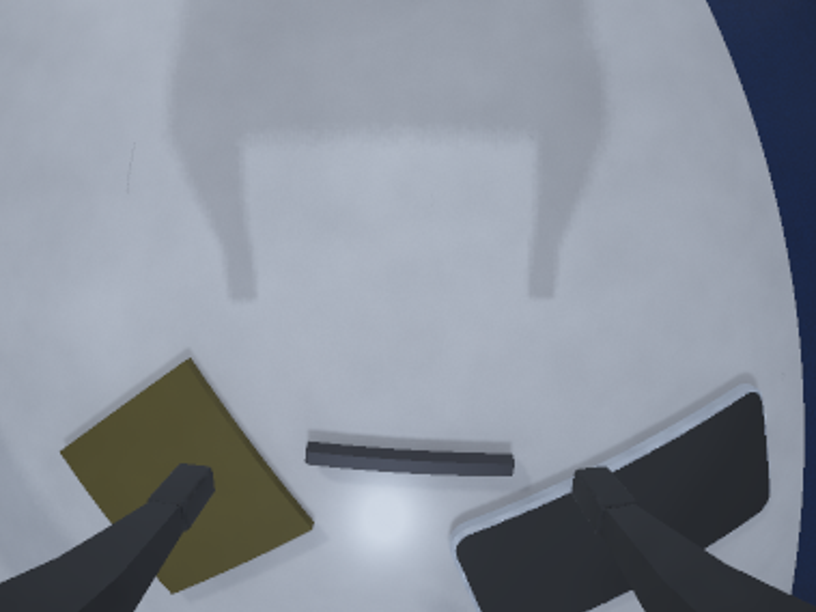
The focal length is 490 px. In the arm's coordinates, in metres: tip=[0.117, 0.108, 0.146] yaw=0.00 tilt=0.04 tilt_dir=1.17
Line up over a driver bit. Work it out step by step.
Driver bit: at (410, 460)
Where the gripper would land: (391, 409)
Gap right in the image ~ 0.007 m
Gap up in the image ~ -0.016 m
Image right, in the arm's axes = (cos(yaw), sin(yaw)) = (cos(0.00), sin(0.00)) = (1.000, 0.000)
Image up, in the arm's axes = (-sin(yaw), cos(yaw)) = (0.000, 1.000)
Move = gap right * image right + gap up * image up = 0.007 * (1.000, 0.000) + (-0.016) * (0.000, 1.000) = (0.007, -0.016) m
Target = tip + move = (0.117, 0.108) + (0.007, -0.016) = (0.124, 0.092) m
Length of the move = sqrt(0.007**2 + (-0.016)**2) = 0.017 m
Already lined up (within 0.02 m)? 0.017 < 0.02, so yes
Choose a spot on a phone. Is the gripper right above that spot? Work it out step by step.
Phone: at (569, 565)
Where the gripper would land: (391, 409)
Gap right in the image ~ 0.073 m
Gap up in the image ~ -0.068 m
Image right, in the arm's axes = (cos(yaw), sin(yaw)) = (cos(0.00), sin(0.00)) = (1.000, 0.000)
Image up, in the arm's axes = (-sin(yaw), cos(yaw)) = (0.000, 1.000)
Move = gap right * image right + gap up * image up = 0.073 * (1.000, 0.000) + (-0.068) * (0.000, 1.000) = (0.073, -0.068) m
Target = tip + move = (0.117, 0.108) + (0.073, -0.068) = (0.190, 0.040) m
Length of the move = sqrt(0.073**2 + (-0.068)**2) = 0.100 m
Lined up (within 0.02 m)? 0.100 >= 0.02, so no
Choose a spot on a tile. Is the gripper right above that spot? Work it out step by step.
Tile: at (197, 436)
Where the gripper would land: (391, 409)
Gap right in the image ~ -0.070 m
Gap up in the image ~ -0.011 m
Image right, in the arm's axes = (cos(yaw), sin(yaw)) = (cos(0.00), sin(0.00)) = (1.000, 0.000)
Image up, in the arm's axes = (-sin(yaw), cos(yaw)) = (0.000, 1.000)
Move = gap right * image right + gap up * image up = -0.070 * (1.000, 0.000) + (-0.011) * (0.000, 1.000) = (-0.070, -0.011) m
Target = tip + move = (0.117, 0.108) + (-0.070, -0.011) = (0.047, 0.097) m
Length of the move = sqrt((-0.070)**2 + (-0.011)**2) = 0.071 m
Lined up (within 0.02 m)? 0.071 >= 0.02, so no
